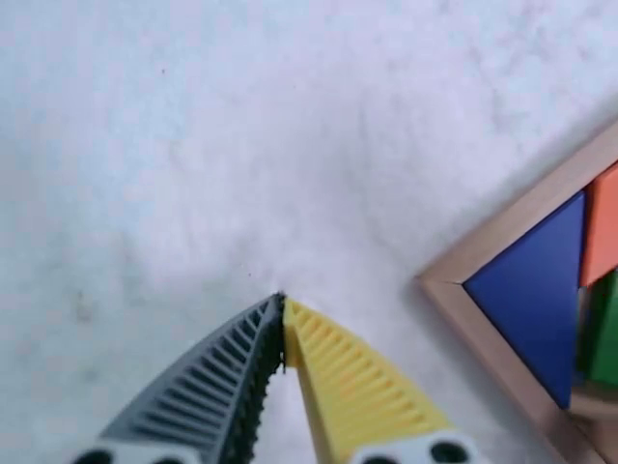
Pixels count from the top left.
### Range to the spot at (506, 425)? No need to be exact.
137 mm

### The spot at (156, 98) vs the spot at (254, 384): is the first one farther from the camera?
yes

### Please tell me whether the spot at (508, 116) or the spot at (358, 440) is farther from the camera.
the spot at (508, 116)

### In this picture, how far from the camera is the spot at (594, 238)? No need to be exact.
140 mm

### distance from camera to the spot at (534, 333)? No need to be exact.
140 mm

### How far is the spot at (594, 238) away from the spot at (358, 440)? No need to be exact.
108 mm

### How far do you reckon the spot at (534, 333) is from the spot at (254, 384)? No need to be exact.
95 mm

